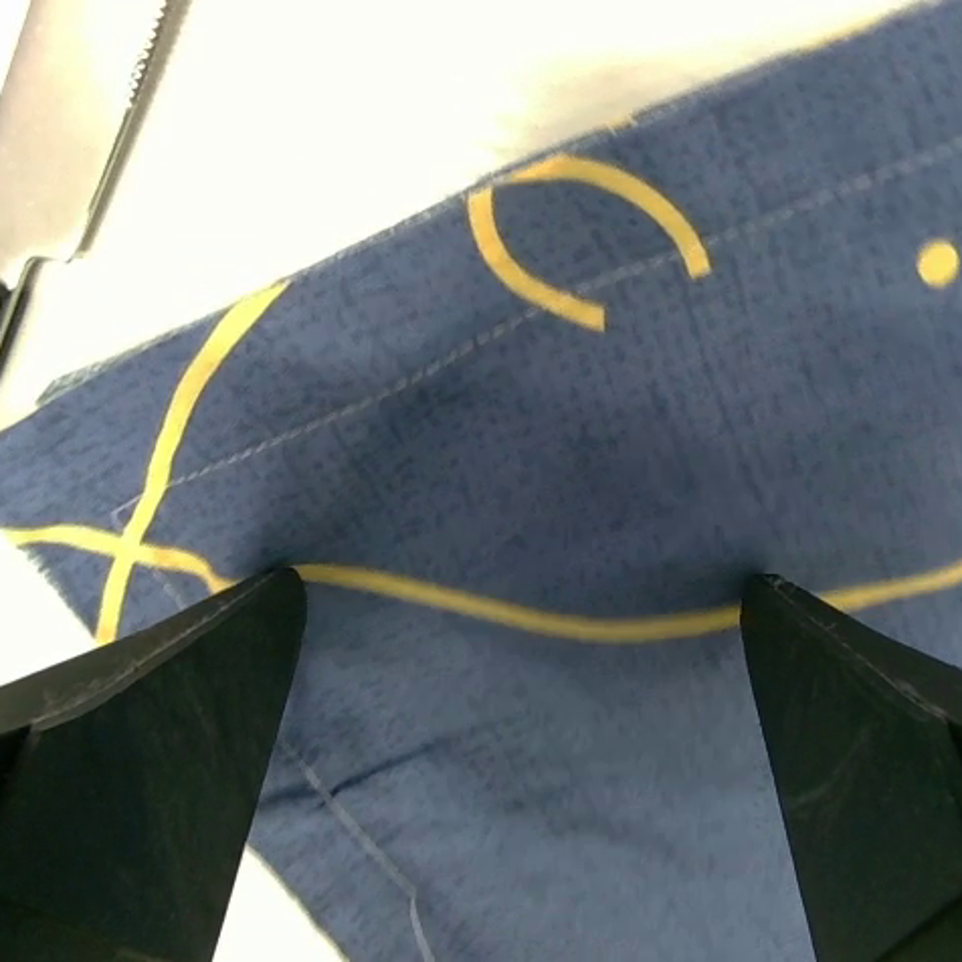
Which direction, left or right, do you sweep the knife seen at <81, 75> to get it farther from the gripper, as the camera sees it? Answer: left
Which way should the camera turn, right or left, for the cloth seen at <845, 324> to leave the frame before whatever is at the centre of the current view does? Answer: left
